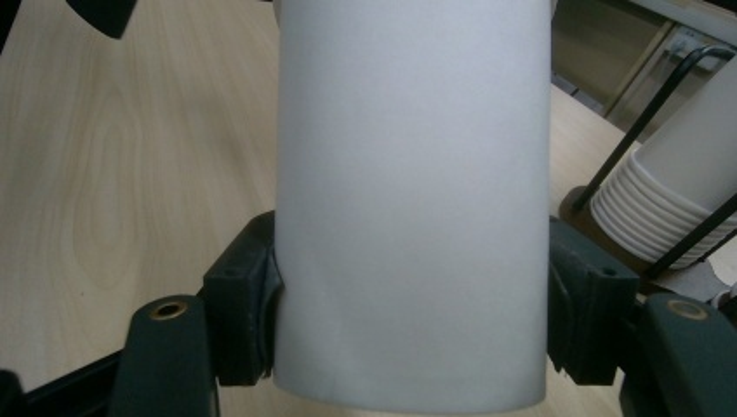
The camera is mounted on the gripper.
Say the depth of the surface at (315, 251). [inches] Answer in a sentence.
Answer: Its depth is about 3 in.
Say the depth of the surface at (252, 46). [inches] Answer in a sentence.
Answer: Its depth is about 15 in.
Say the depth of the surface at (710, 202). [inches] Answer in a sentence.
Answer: Its depth is about 9 in.
